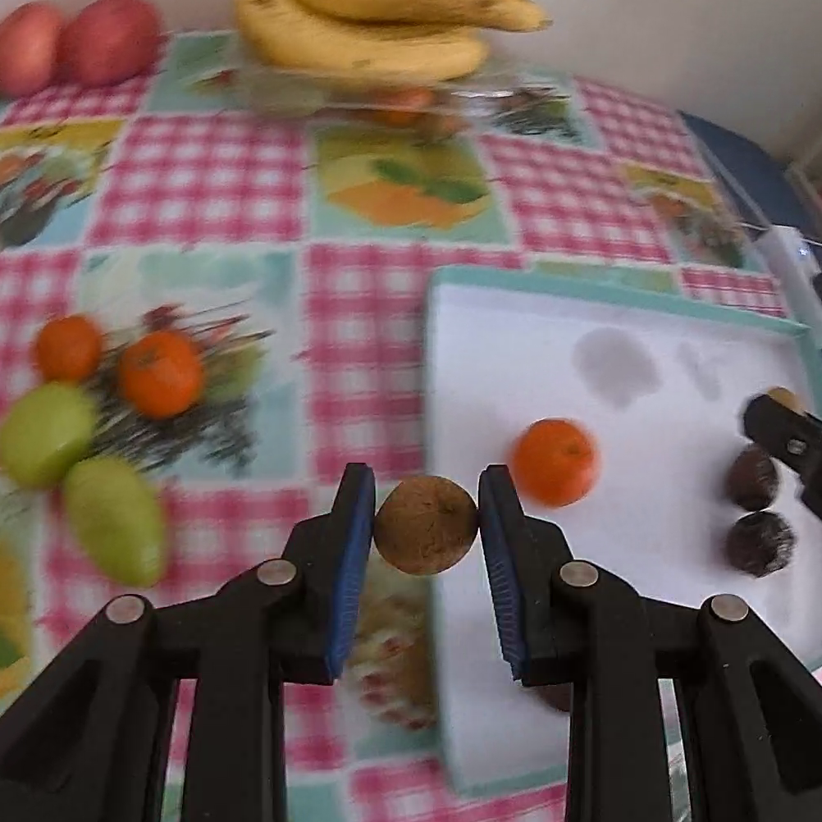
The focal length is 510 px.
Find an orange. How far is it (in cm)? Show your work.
Location: (555, 457)
Edge pixels: (529, 496), (583, 428)
Apparent size = sqrt((583 - 529)^2 + (496 - 428)^2) = 87 px
Actual size: about 3.6 cm
Depth = focal length * actual size / apparent size = 510 * 3.6 / 87 = 21.1 cm
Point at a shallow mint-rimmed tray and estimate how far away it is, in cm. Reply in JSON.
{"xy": [659, 372], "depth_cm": 27.3}
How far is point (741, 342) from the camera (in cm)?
30.5
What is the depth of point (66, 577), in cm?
15.5
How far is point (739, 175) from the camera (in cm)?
44.6
